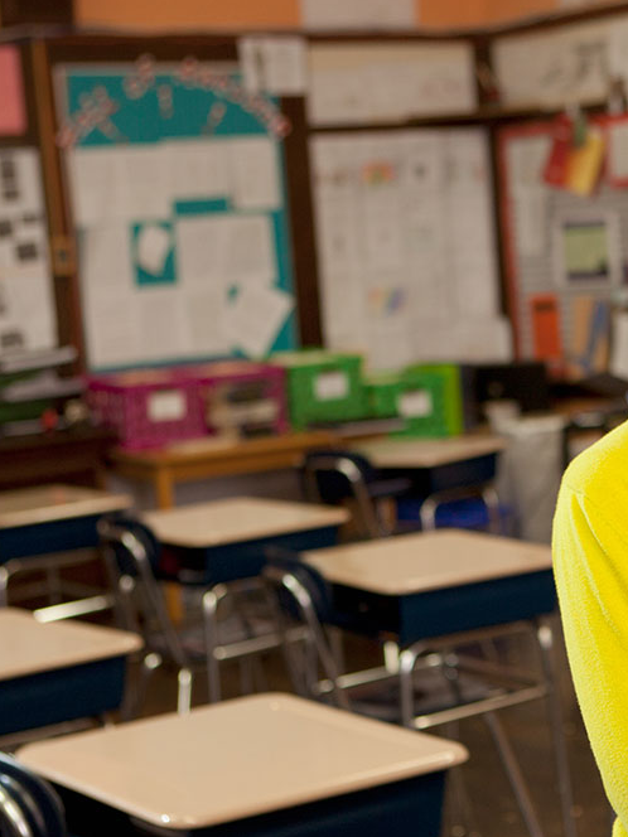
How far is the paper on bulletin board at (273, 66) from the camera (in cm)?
749.6
